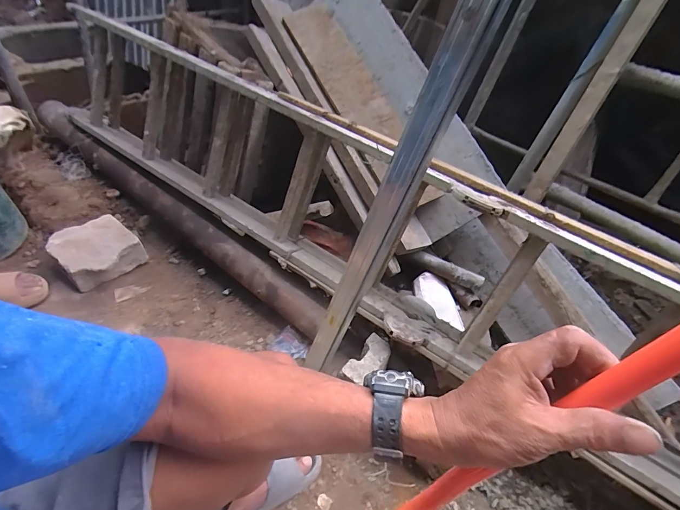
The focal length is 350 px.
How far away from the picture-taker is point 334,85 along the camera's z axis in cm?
112.9

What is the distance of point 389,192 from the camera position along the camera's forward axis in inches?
22.32

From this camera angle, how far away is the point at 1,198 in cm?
98.2

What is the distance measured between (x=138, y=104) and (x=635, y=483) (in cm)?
214.9

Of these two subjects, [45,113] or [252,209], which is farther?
[45,113]

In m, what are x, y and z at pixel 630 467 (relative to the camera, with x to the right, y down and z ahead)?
(0.577, 0.421, 0.698)

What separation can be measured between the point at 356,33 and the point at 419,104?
848 mm

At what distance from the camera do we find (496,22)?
0.415 meters

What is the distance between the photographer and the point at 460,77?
450 mm

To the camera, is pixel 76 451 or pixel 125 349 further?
pixel 125 349

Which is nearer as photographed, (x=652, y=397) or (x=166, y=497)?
(x=166, y=497)

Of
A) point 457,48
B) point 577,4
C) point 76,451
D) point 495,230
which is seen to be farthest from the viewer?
point 577,4

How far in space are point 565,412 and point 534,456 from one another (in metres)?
0.037

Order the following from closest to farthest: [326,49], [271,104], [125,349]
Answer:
1. [125,349]
2. [271,104]
3. [326,49]

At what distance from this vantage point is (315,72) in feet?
3.613

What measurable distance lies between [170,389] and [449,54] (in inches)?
19.22

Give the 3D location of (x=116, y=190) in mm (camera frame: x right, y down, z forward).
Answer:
(-742, -213, 1160)

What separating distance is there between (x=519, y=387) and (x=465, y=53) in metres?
0.394

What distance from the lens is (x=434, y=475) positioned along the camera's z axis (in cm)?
79.4

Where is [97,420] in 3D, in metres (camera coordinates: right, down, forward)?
(-0.163, 0.112, 0.234)

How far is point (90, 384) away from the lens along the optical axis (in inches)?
8.99

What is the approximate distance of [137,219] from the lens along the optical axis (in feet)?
3.778

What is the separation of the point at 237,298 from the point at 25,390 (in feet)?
2.903
